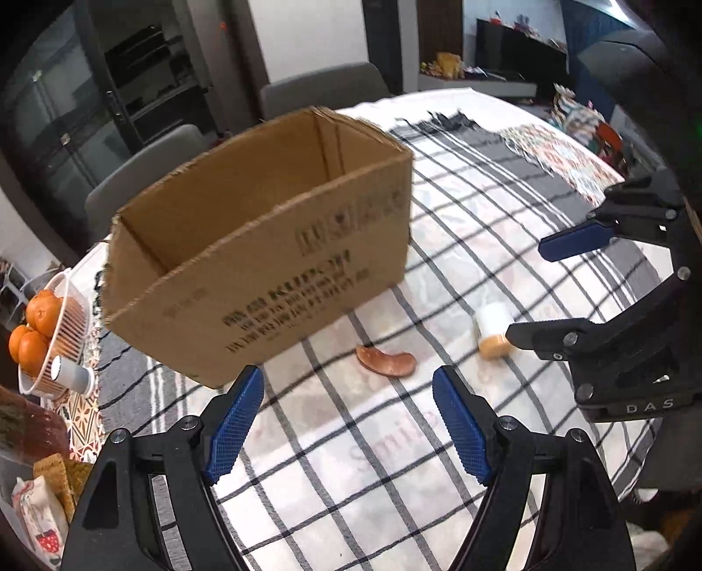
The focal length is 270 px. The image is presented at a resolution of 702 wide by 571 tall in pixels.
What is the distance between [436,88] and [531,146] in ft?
7.450

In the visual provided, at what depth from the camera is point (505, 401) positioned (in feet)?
0.672

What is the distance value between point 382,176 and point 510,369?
0.207 m

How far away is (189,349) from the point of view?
0.575ft

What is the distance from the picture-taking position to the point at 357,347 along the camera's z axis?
0.789 feet

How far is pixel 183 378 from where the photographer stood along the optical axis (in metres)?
0.252

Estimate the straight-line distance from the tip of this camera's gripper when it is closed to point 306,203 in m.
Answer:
0.092

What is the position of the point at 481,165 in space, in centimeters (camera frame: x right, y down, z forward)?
(23.3, -23.0, 38.6)

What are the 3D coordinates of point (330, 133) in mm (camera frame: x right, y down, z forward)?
(-17, -164, 232)

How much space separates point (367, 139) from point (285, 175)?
0.115 meters

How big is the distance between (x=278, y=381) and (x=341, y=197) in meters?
0.176

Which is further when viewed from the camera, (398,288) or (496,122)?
(496,122)

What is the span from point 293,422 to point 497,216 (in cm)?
35.4

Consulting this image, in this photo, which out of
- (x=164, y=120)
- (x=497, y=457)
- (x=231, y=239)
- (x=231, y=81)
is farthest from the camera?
(x=164, y=120)

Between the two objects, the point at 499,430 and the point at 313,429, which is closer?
the point at 499,430

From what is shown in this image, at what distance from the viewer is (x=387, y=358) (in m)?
0.233

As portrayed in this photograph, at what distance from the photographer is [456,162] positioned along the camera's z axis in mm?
393

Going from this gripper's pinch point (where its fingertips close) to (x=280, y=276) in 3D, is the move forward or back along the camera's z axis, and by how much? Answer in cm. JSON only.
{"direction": "forward", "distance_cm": 4.5}

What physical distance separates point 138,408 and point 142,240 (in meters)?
0.199

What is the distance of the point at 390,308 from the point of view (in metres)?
0.269

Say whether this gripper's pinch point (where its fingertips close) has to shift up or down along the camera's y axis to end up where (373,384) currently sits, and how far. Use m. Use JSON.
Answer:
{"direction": "down", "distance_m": 0.041}

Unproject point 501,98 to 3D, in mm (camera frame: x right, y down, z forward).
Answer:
(1794, -2329, 2104)

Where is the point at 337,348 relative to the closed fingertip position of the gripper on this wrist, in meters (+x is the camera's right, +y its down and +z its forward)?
(-0.009, 0.013, 0.123)

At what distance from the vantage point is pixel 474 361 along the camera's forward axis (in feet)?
0.753

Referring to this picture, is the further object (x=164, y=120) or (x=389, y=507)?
(x=164, y=120)

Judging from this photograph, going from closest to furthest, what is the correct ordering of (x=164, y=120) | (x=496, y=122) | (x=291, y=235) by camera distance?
(x=291, y=235) < (x=496, y=122) < (x=164, y=120)

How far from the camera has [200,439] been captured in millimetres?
67
